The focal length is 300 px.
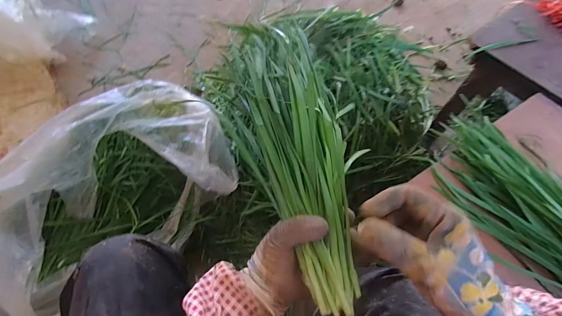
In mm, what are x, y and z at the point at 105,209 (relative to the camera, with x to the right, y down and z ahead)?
(-428, 124, 715)

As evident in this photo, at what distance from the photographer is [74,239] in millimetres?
696

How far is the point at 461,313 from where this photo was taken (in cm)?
22.6

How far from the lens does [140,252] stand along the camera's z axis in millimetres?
416

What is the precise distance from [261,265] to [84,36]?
121.1 centimetres

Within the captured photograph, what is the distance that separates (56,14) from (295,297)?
4.114 feet

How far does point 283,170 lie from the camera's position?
1.089 ft

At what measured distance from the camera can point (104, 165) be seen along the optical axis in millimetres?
710

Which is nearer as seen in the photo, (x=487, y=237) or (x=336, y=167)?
(x=336, y=167)

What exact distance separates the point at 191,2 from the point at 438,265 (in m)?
1.370

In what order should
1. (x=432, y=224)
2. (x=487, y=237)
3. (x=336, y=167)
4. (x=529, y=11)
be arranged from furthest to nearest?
(x=529, y=11)
(x=487, y=237)
(x=336, y=167)
(x=432, y=224)

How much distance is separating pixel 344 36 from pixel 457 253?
0.679 meters

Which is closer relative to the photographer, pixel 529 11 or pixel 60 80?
pixel 529 11

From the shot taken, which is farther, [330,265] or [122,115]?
[122,115]

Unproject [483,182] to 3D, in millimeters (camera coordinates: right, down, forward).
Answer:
(339, 42, 517)

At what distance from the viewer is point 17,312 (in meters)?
0.551

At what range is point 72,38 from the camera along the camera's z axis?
42.80 inches

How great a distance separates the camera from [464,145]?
0.552m

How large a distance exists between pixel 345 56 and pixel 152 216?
0.625 m

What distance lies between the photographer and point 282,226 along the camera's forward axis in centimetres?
30.5

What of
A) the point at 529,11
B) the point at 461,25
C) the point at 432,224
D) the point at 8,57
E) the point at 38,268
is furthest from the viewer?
the point at 461,25

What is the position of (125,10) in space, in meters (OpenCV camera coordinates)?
(-0.636, -0.601, 1.223)

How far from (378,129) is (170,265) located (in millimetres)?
576
